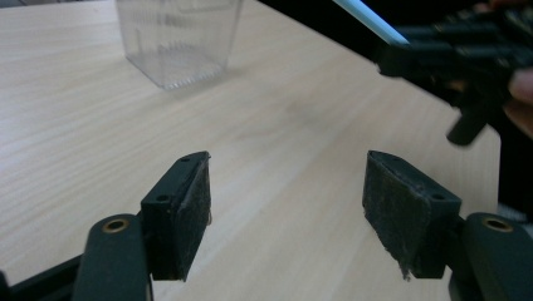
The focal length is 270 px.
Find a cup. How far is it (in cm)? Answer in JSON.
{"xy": [176, 31], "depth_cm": 26.2}
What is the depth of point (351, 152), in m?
0.314
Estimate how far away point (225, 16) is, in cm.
29.5
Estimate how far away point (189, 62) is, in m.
0.301
